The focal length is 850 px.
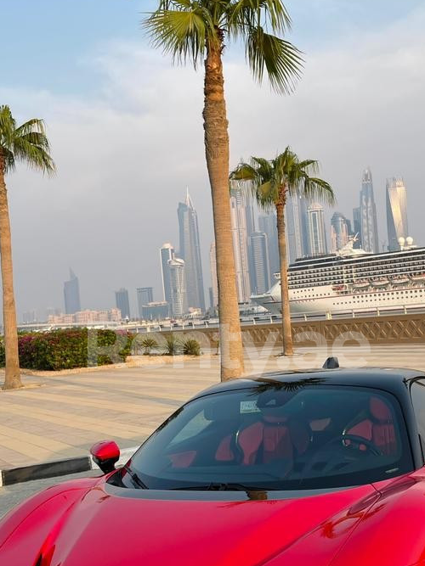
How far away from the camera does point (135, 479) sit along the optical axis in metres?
3.80

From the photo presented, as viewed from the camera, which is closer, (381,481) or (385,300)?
(381,481)

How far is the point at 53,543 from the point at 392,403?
165 cm

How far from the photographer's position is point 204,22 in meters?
12.0

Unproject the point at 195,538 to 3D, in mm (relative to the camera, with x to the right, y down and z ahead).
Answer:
(-58, 895, 2906)

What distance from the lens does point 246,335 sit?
39.1 m

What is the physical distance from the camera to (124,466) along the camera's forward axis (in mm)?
4125

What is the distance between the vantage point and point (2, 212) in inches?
912

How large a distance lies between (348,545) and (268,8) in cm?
1072

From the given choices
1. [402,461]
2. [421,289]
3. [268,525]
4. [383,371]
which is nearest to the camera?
[268,525]

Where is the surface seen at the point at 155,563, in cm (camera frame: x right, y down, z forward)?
(-19, 94, 278)

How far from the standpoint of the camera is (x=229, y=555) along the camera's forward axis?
2.74 meters

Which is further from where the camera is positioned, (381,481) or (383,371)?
(383,371)

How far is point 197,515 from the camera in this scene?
123 inches

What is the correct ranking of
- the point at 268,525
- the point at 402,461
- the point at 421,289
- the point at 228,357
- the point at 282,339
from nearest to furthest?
the point at 268,525
the point at 402,461
the point at 228,357
the point at 282,339
the point at 421,289

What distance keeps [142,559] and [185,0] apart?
413 inches

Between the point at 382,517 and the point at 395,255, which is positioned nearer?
the point at 382,517

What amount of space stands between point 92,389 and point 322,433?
17.1 m

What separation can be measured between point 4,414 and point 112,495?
1279 centimetres

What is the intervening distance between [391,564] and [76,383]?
20798mm

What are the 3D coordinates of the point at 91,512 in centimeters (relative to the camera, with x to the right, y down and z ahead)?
(-50, 95, 343)

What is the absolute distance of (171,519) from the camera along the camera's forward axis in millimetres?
3124

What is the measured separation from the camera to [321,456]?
142 inches
